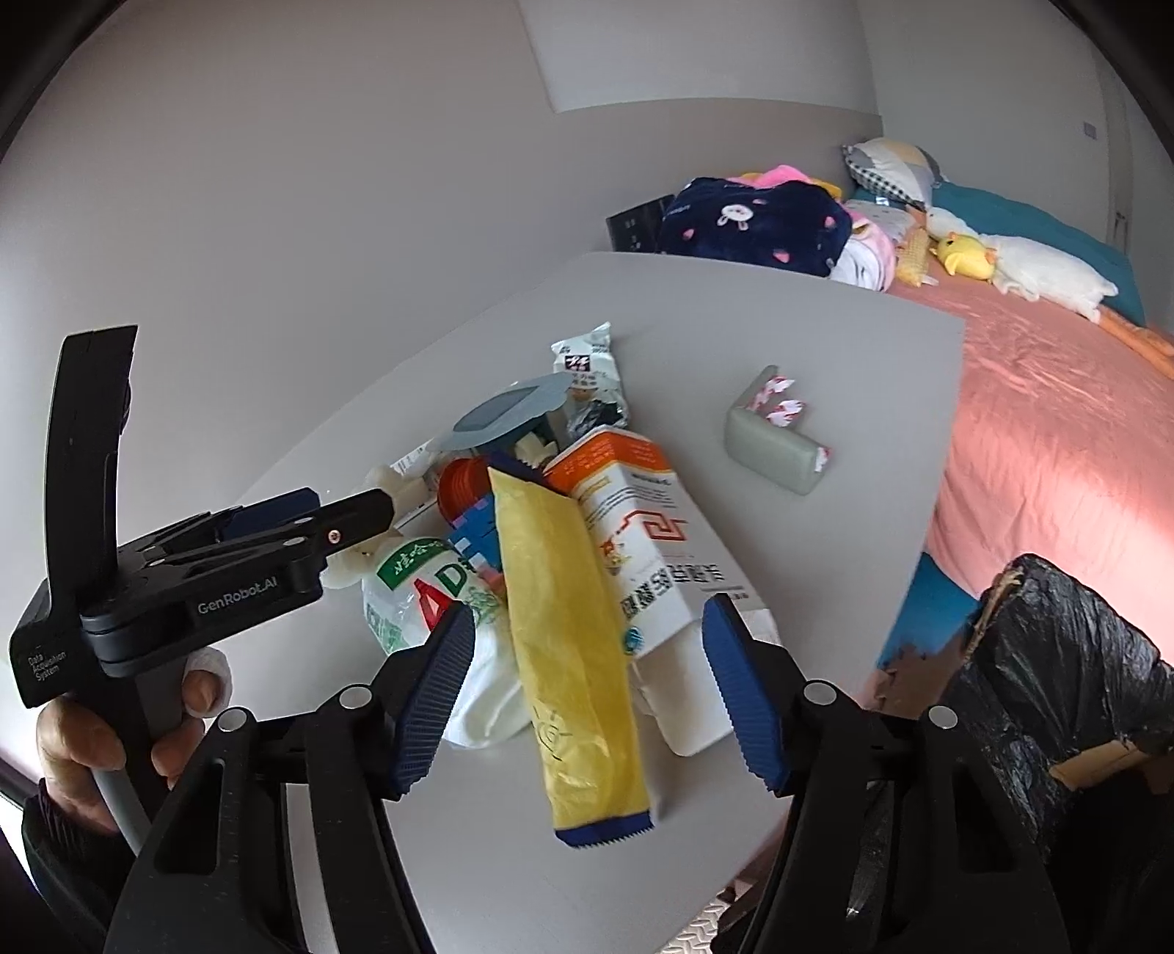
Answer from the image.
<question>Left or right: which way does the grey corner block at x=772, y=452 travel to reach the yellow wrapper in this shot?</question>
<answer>left</answer>
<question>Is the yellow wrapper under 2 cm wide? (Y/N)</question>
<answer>N</answer>
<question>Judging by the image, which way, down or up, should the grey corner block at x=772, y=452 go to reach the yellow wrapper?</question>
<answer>down</answer>
